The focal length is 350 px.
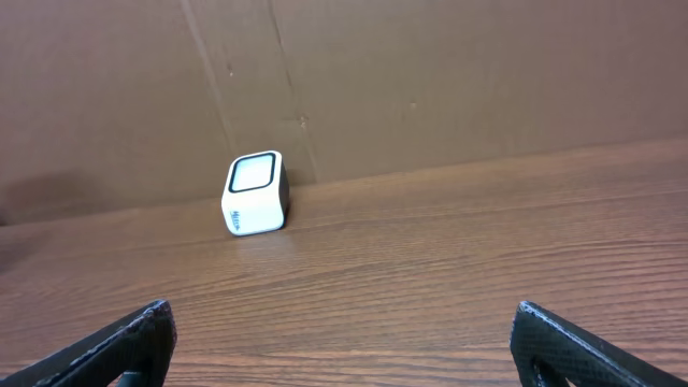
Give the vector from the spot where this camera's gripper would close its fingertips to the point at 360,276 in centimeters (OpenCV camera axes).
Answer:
(2.2, 6.1, 29.9)

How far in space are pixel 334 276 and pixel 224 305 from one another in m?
0.13

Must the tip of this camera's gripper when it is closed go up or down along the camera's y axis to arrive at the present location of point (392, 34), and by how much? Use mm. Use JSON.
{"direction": "up", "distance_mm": 277}

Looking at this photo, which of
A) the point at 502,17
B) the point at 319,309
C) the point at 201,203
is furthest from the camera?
the point at 201,203

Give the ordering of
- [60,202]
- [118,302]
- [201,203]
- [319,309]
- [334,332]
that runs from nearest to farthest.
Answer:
[334,332]
[319,309]
[118,302]
[201,203]
[60,202]

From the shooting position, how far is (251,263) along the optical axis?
46.2cm

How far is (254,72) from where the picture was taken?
59.0 cm

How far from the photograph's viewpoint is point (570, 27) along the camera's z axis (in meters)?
0.50

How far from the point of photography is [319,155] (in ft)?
2.09

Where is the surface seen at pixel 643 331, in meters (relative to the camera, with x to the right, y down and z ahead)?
(0.232, 0.107, 0.265)

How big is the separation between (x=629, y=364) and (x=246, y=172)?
0.54m

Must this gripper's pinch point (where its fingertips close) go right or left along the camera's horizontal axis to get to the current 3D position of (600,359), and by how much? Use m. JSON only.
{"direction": "right", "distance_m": 0.048}

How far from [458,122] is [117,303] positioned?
562 mm

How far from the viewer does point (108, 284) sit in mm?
490

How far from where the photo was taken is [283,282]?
0.41 metres

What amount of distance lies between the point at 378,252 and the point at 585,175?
1.042 ft

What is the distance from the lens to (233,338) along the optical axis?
0.35 m

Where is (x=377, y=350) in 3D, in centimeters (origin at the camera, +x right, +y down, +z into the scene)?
(3.2, 13.7, 30.1)

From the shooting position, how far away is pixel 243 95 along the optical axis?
2.001 ft

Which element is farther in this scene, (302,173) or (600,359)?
(302,173)

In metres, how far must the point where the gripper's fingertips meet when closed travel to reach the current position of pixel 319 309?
0.28

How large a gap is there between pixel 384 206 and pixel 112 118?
21.63 inches

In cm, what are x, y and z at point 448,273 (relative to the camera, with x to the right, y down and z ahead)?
(11.4, 8.6, 36.7)

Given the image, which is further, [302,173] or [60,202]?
[60,202]

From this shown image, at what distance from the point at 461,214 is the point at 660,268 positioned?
201 mm

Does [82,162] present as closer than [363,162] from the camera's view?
No

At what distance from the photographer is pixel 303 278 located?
0.41 meters
